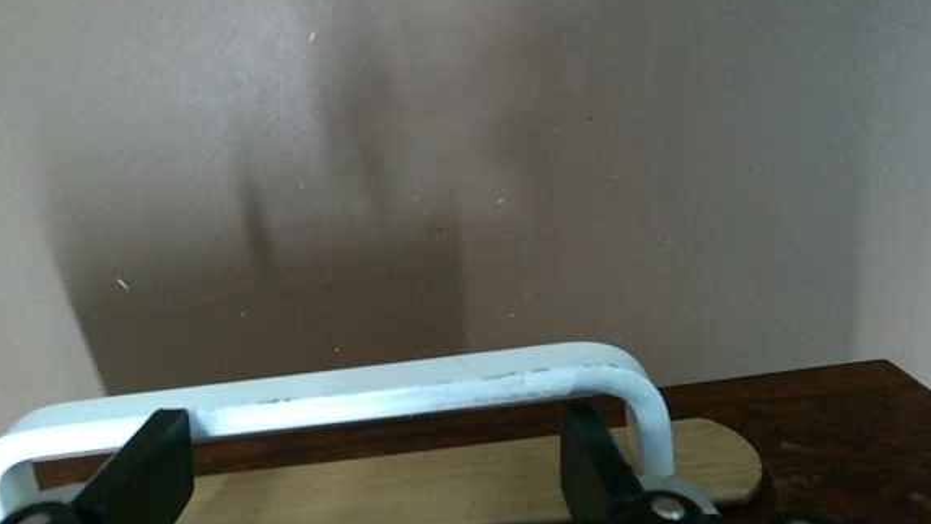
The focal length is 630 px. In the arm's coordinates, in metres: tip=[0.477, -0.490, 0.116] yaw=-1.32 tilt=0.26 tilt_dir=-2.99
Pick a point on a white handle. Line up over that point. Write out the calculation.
White handle: at (552, 371)
Where the gripper would land: (398, 243)
Error right in the picture ≈ 0.041 m
Error up in the picture ≈ 0.029 m, after correcting for the viewing angle (in raw pixels, the point is below the landing spot)
Picture right, in the arm's axes = (cos(yaw), sin(yaw)) = (cos(-1.32), sin(-1.32)) = (0.248, -0.969)
Picture up, in the arm's axes = (-sin(yaw), cos(yaw)) = (0.969, 0.248)
Move = error right * picture right + error up * picture up = 0.041 * (0.248, -0.969) + 0.029 * (0.969, 0.248) = (0.038, -0.033) m
New position = tip + move = (0.477, -0.490) + (0.038, -0.033) = (0.515, -0.523) m
Distance to move = sqrt(0.038^2 + (-0.033)^2) = 0.050 m
Lined up to begin with (within 0.02 m)? 0.050 >= 0.02, so no
